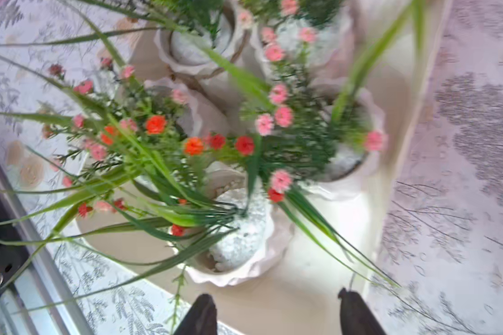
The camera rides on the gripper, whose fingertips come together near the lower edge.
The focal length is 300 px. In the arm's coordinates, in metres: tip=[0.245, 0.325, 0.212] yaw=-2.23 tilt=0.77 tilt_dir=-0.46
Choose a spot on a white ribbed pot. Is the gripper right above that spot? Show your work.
White ribbed pot: pixel (264, 231)
Where the gripper would land: (317, 265)
Offset right in the picture ≈ -0.032 m
Offset up in the picture ≈ 0.025 m
Picture right, in the arm's axes = (cos(yaw), sin(yaw)) = (cos(-2.23), sin(-2.23)) = (-0.612, -0.790)
Picture up, in the arm's axes = (-sin(yaw), cos(yaw)) = (0.790, -0.612)
Move = offset right × picture right + offset up × picture up = -0.032 × (-0.612, -0.790) + 0.025 × (0.790, -0.612) = (0.039, 0.010) m
Goal = tip + move = (0.245, 0.325) + (0.039, 0.010) = (0.284, 0.335) m
Length of the move = √(0.039² + 0.010²) = 0.040 m
Lined up (within 0.02 m)? 0.040 ≥ 0.02, so no
